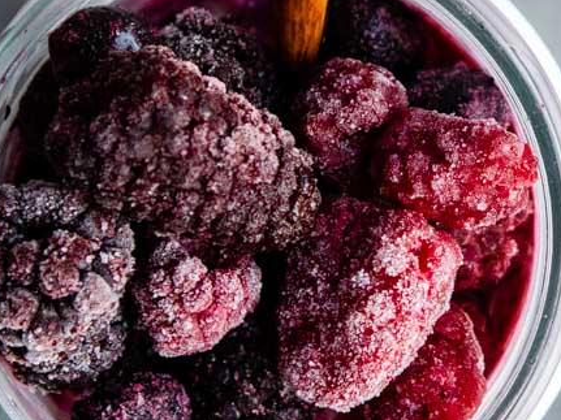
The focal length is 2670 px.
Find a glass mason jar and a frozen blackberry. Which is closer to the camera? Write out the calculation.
Glass mason jar: pixel (519, 356), depth ≈ 34.9 cm
Frozen blackberry: pixel (182, 156), depth ≈ 30.7 cm
Compare the depths: 30.7 < 34.9
Closer to the camera: frozen blackberry
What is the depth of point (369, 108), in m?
0.32
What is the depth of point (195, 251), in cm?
31.7
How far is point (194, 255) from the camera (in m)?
0.32
